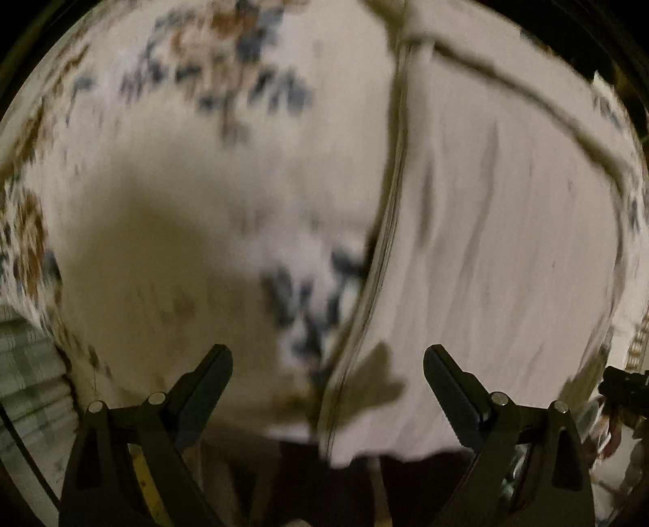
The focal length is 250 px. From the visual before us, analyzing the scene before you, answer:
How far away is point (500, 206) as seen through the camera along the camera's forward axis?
0.119m

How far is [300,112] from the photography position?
0.121 m

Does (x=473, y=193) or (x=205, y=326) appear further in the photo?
(x=205, y=326)

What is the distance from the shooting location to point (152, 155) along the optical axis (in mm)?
125

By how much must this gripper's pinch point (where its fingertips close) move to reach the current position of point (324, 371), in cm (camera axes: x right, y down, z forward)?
(-0.1, 2.6, 1.7)

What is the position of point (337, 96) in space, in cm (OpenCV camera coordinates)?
(0.7, -10.5, 12.0)

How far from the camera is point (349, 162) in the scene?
126 mm

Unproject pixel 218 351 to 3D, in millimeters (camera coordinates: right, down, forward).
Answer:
(-47, 34, 98)

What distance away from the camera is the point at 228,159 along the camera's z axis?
0.126 metres

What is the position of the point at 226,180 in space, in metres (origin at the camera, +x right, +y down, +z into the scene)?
(-0.058, -0.055, 0.129)

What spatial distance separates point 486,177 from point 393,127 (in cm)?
6.3

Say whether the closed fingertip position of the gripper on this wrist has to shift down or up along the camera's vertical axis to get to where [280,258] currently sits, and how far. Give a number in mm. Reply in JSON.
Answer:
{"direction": "up", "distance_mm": 44}

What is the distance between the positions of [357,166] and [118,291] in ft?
0.636

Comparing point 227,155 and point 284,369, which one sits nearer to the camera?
point 227,155

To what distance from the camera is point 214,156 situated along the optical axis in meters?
0.125

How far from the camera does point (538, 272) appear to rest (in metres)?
0.123

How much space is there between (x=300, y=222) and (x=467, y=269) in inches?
3.80

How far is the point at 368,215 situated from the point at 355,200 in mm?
10

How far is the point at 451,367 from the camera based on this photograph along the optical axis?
87 mm

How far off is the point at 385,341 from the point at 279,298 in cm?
6.5

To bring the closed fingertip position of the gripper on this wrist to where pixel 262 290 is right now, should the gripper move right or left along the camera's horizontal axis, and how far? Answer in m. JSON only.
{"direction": "left", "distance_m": 0.037}

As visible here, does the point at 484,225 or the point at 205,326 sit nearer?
the point at 484,225

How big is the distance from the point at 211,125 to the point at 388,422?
8.84 inches

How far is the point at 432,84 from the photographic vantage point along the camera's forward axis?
0.364 ft

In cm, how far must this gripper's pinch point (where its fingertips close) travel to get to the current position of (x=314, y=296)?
2.6
